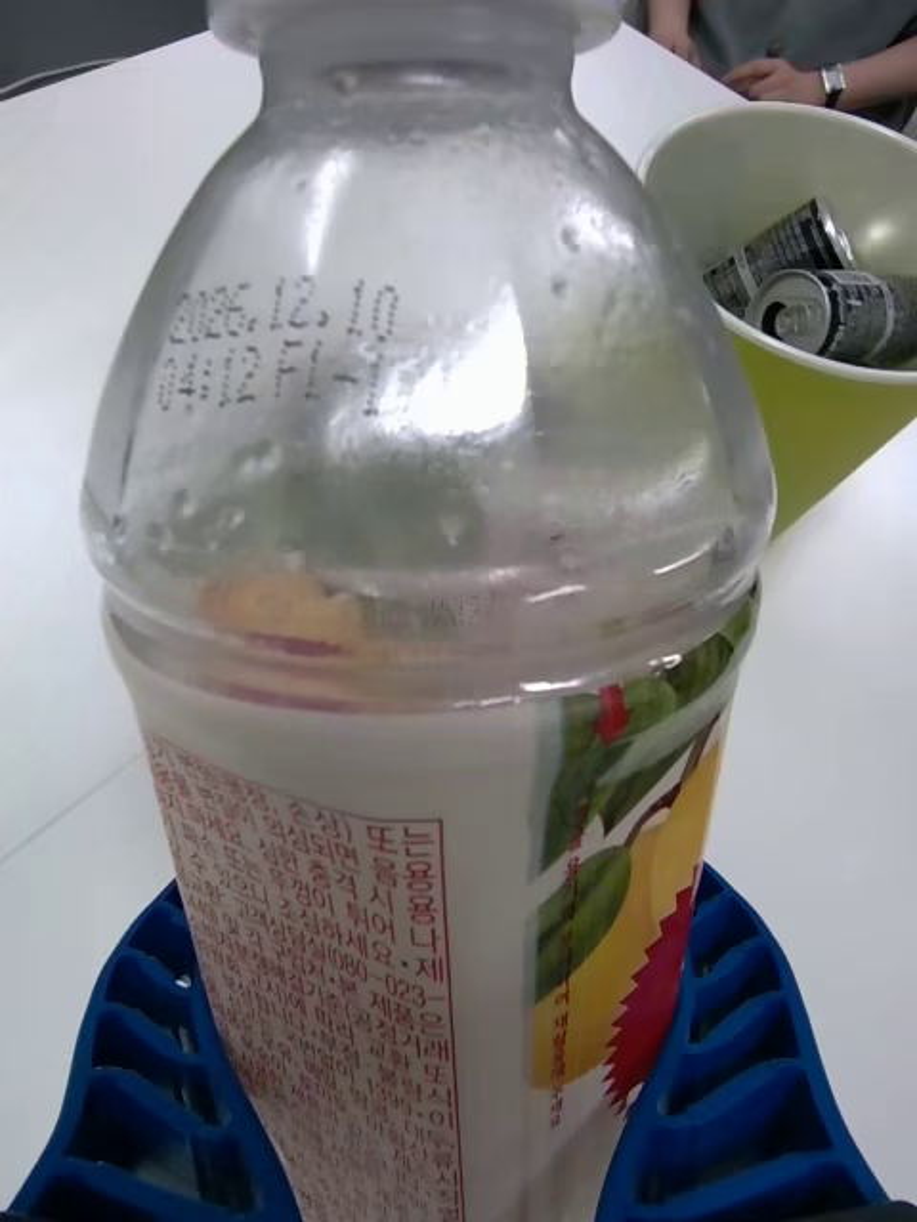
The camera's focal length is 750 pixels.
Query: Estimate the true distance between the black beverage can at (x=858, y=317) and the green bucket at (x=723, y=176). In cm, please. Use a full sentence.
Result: The vector from the black beverage can at (x=858, y=317) to the green bucket at (x=723, y=176) has a length of 12.6 centimetres.
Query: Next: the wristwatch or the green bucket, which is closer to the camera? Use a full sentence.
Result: Looking at the wristwatch and the green bucket, the camera sits closer to the green bucket.
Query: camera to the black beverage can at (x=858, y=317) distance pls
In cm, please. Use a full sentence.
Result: The estimated depth of the black beverage can at (x=858, y=317) from the camera is 38.9 centimetres.
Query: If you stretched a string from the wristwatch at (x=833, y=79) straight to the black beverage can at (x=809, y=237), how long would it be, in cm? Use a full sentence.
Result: Between the wristwatch at (x=833, y=79) and the black beverage can at (x=809, y=237), the distance is 102.2 centimetres.
